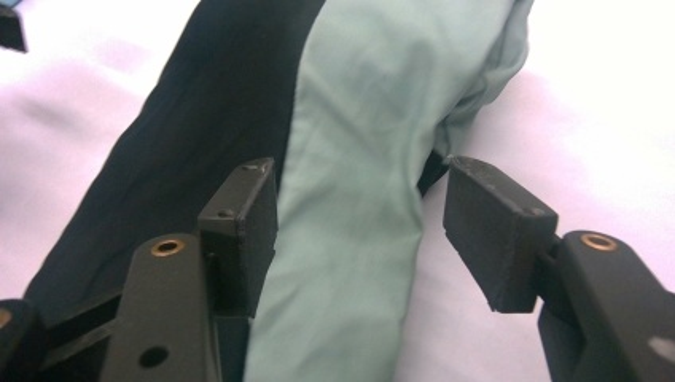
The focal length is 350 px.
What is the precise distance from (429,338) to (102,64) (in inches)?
12.79

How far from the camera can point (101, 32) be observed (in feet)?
1.028

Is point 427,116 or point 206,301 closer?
point 206,301

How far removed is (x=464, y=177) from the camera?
88 millimetres

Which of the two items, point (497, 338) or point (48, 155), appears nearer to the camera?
point (497, 338)

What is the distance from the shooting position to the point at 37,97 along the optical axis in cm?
29.1

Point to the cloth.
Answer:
(351, 198)

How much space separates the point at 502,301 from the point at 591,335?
2.1 cm

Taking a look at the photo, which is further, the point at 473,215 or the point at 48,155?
the point at 48,155

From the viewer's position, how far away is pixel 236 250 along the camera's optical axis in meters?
0.070

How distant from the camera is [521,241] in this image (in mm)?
69

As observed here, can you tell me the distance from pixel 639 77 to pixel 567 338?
0.589ft

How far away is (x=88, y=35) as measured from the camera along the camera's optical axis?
0.317 meters

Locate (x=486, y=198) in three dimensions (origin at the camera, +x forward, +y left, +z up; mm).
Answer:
(79, -34, -2)

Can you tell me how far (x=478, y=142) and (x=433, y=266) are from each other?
70 mm

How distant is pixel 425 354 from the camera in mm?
141

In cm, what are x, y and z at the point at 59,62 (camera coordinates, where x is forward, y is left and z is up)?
(30.7, 24.8, 11.4)

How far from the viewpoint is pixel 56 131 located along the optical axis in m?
0.265
